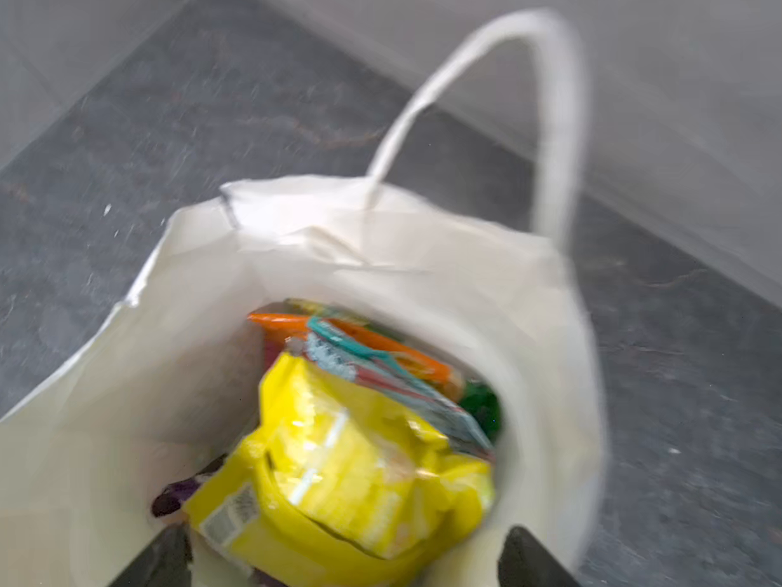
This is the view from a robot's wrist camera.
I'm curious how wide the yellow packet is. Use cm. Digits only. 11.1
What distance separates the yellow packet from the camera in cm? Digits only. 19.3
